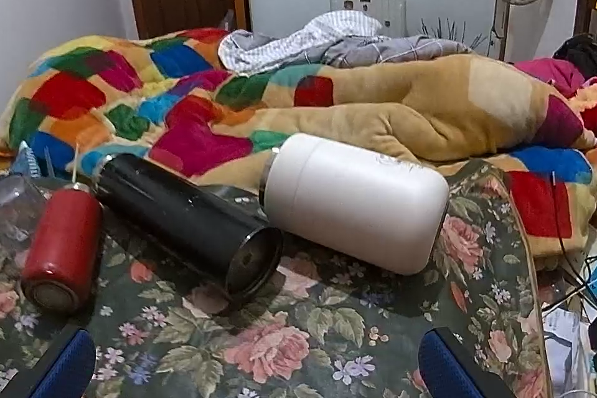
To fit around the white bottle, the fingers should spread 7.7cm.
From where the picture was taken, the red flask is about 26.4cm away.
